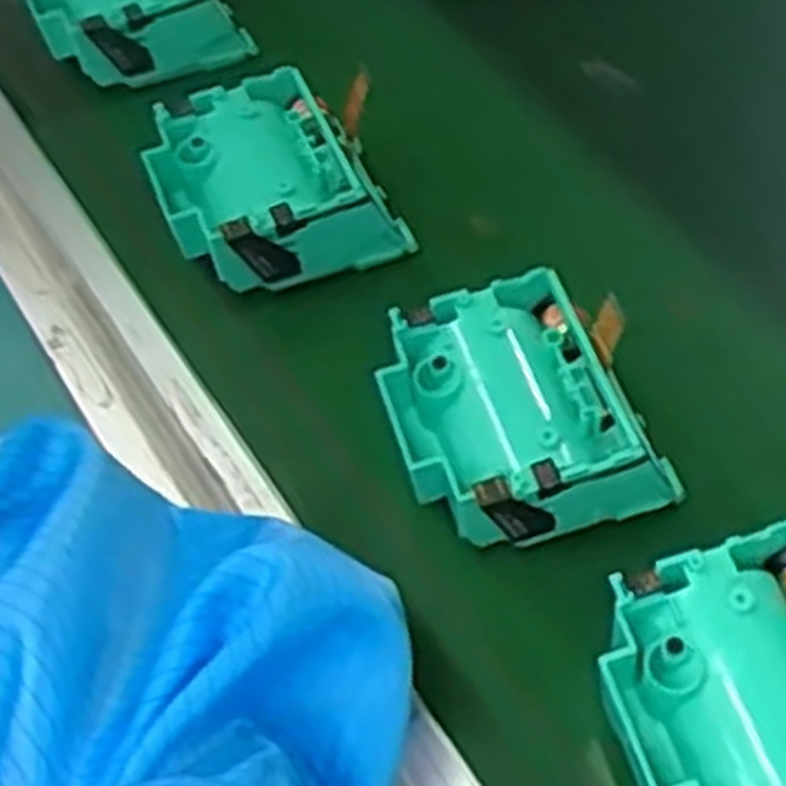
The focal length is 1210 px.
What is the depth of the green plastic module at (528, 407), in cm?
37.5
